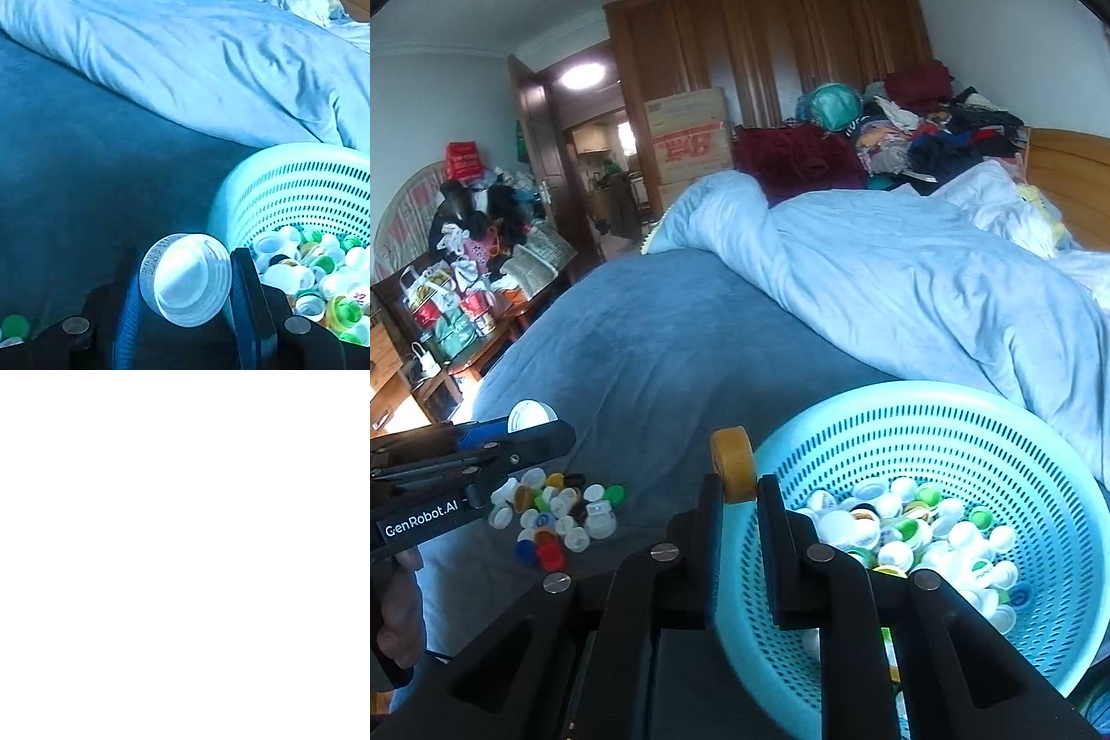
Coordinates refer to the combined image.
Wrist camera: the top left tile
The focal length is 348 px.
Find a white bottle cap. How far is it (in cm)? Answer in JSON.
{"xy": [187, 278], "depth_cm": 10.3}
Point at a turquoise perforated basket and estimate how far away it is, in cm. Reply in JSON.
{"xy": [296, 181], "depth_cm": 43.7}
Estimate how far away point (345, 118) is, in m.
0.553
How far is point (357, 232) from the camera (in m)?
0.456
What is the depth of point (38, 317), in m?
0.302
